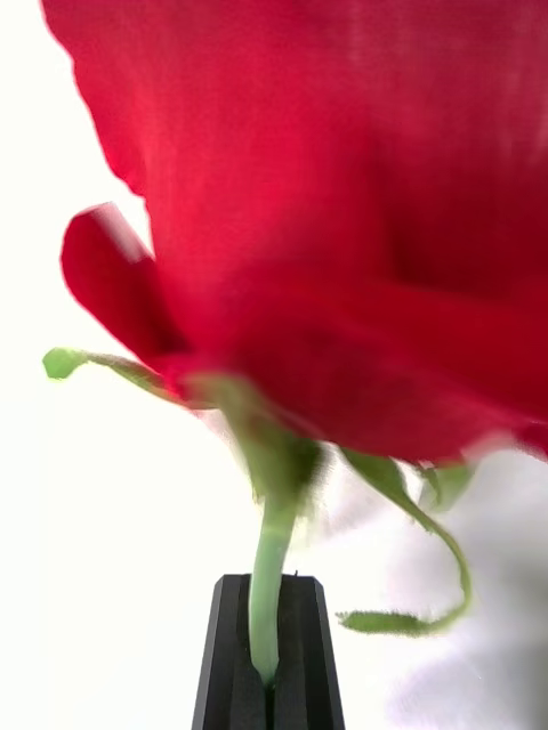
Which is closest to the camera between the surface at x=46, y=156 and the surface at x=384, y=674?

the surface at x=46, y=156

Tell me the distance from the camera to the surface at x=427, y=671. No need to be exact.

approx. 5 inches

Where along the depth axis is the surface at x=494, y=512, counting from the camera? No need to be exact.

approx. 5 inches

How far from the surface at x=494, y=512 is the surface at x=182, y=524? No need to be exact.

approx. 3 inches

